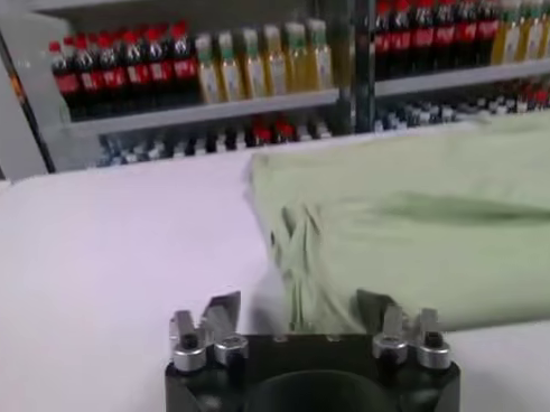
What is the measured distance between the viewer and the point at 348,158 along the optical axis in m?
0.461

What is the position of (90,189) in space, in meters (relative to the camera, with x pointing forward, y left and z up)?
(0.458, 0.229, 0.020)

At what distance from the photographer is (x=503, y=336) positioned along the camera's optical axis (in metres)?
0.229

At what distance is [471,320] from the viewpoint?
10.05 inches

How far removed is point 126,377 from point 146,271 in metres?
0.101

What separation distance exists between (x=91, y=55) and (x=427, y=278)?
1.171 metres

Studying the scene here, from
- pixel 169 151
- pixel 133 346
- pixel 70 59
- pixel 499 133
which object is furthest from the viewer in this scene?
pixel 169 151

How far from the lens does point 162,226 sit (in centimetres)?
35.9

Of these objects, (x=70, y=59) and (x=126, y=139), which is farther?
(x=126, y=139)

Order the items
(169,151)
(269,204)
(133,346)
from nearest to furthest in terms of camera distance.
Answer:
(133,346) → (269,204) → (169,151)

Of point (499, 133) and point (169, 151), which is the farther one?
point (169, 151)

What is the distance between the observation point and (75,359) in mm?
225

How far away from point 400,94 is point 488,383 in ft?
4.546

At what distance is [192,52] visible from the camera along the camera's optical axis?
113.7 cm

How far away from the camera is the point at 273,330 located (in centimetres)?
24.9

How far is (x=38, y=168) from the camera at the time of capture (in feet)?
5.965

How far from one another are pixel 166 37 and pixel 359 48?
0.578m

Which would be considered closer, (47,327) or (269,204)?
(47,327)

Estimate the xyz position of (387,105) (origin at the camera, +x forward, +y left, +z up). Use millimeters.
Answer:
(1434, -434, 387)

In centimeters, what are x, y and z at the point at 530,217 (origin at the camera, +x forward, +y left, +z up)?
(32.5, -22.7, -1.1)

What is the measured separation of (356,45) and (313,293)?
3.170ft

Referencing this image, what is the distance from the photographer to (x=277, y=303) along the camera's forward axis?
265 mm

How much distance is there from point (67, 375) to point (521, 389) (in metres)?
0.258
